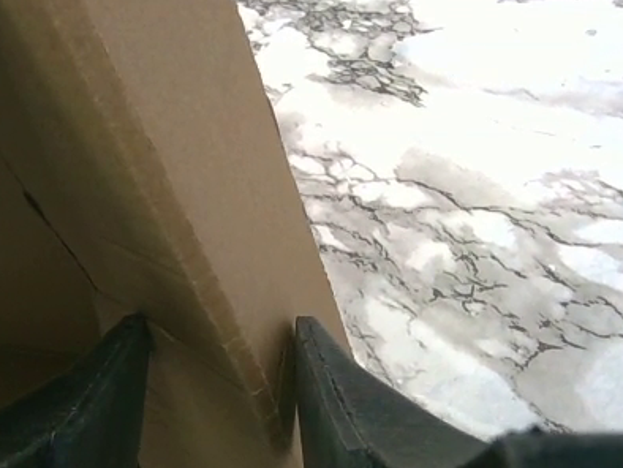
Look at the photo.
**Question:** How much larger is the depth of the spot at pixel (544, 358) than that of the spot at pixel (163, 241) (millimetres)?
**Answer:** It's 97 mm deeper.

**Question:** Can you tell how far the spot at pixel (157, 348) is from the camera (millimetres)?
**Answer:** The camera is 141 mm from the spot at pixel (157, 348).

**Question:** Is the spot at pixel (290, 113) more than 600 mm from where the picture was taken? Return a boolean.
**Answer:** False

**Question:** Now determine: the spot at pixel (399, 435) or the spot at pixel (146, 152), which is farther from the camera?
**Answer:** The spot at pixel (146, 152).

**Question:** Report the depth value at the spot at pixel (446, 130). Give it in millimetres.
**Answer:** The depth is 288 mm.

